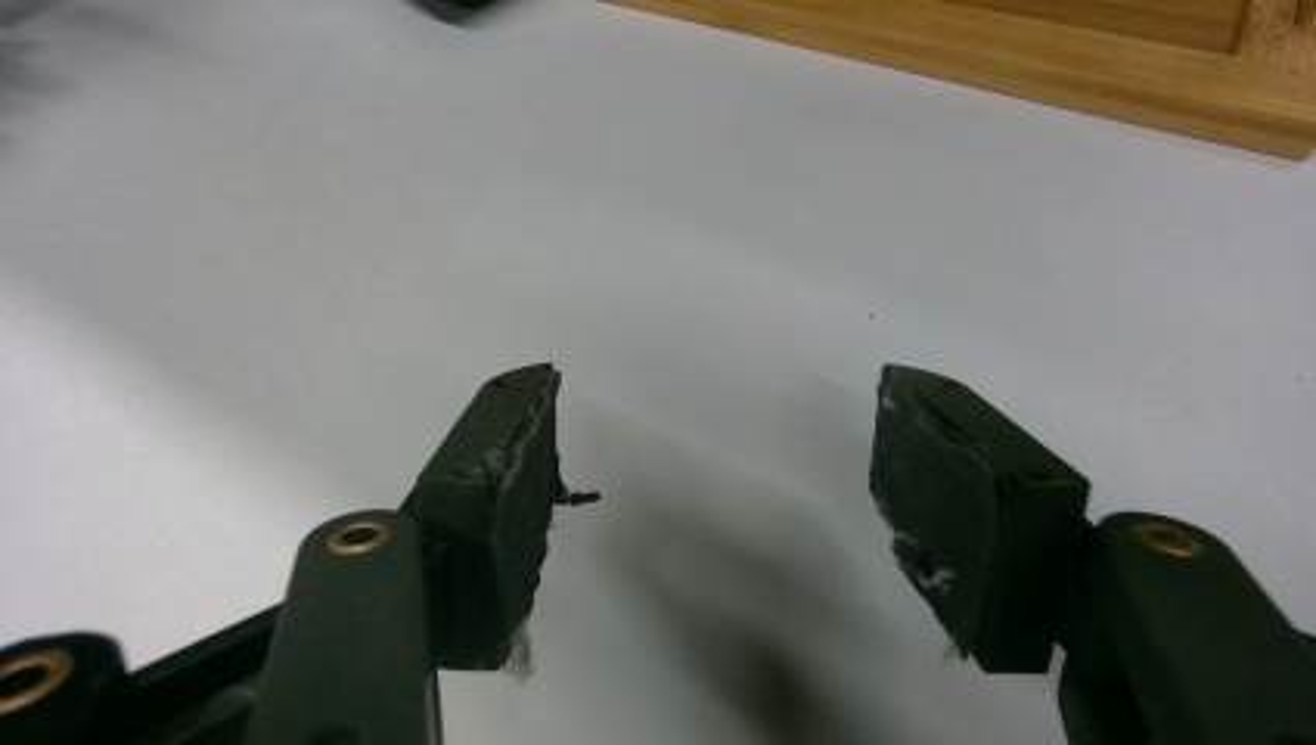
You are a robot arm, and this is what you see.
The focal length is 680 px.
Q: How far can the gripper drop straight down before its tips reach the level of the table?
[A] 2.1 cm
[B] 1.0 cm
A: A
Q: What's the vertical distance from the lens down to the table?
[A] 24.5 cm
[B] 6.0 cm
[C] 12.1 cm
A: C
